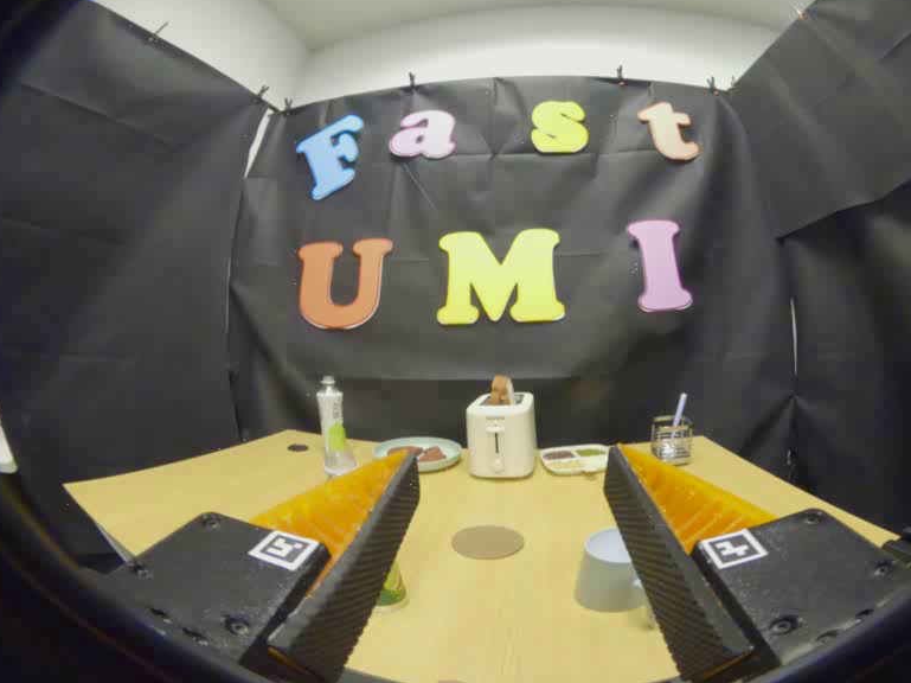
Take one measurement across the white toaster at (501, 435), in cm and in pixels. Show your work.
Real span: about 13.0 cm
Edge pixels: (467, 437), (535, 434)
Span in the image = sqrt((535 - 467)^2 + (437 - 434)^2) = 68 px
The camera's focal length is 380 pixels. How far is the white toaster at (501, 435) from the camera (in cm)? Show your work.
Depth = focal length * real span / span in the image = 380 * 13.0 / 68 = 72.6 cm
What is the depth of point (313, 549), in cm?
6.2
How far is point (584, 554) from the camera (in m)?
0.267
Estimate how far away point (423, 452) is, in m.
0.799
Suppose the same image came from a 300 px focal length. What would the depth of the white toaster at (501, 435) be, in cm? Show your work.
Depth = focal length * real span / span in the image = 300 * 13.0 / 68 = 57.4 cm
